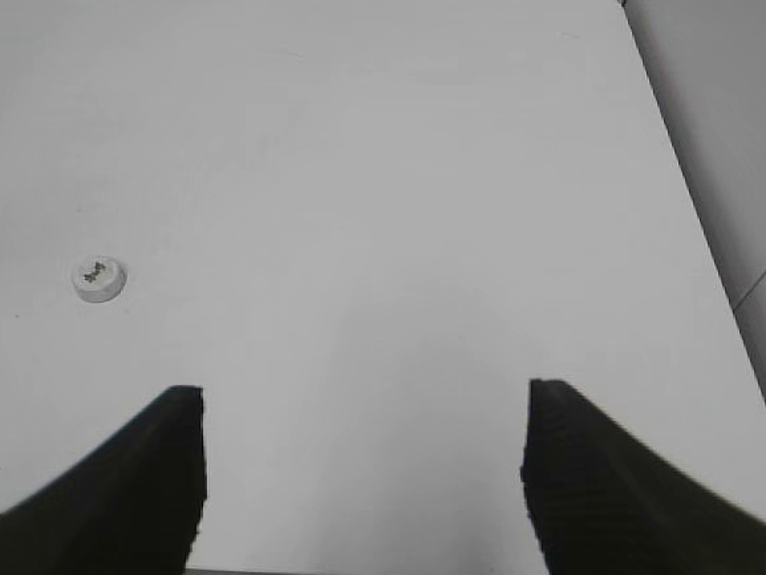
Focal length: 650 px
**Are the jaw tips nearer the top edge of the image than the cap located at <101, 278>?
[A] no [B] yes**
[A] no

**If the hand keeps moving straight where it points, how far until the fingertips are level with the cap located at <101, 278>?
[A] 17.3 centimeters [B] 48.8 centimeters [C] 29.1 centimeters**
[C] 29.1 centimeters

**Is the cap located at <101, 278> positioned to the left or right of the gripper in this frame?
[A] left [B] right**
[A] left

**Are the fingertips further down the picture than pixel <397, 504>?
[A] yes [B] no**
[B] no

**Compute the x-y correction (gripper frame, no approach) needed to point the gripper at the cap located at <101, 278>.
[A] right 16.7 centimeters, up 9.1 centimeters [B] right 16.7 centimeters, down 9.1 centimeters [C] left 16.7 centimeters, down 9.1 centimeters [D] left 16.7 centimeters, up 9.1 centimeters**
[C] left 16.7 centimeters, down 9.1 centimeters

